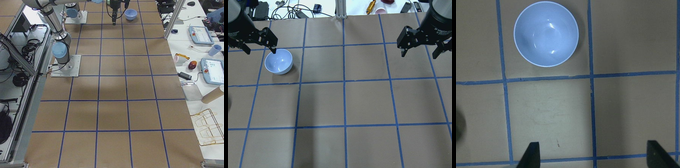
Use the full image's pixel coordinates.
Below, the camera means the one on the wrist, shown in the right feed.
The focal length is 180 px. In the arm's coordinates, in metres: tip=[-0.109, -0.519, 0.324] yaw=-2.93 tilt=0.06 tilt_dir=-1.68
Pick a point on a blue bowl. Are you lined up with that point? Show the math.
Blue bowl: at (546, 34)
Where the gripper would land: (581, 96)
Offset right in the image ≈ -0.089 m
Offset up in the image ≈ 0.171 m
Image right, in the arm's axes = (cos(yaw), sin(yaw)) = (cos(-2.93), sin(-2.93)) = (-0.978, -0.210)
Image up, in the arm's axes = (-sin(yaw), cos(yaw)) = (0.210, -0.978)
Move = offset right · image right + offset up · image up = -0.089 · (-0.978, -0.210) + 0.171 · (0.210, -0.978) = (0.123, -0.149) m
Target = tip + move = (-0.109, -0.519) + (0.123, -0.149) = (0.014, -0.668) m
Distance to move = √(0.123² + (-0.149)²) = 0.193 m
Lined up (within 0.02 m)? 0.193 ≥ 0.02, so no
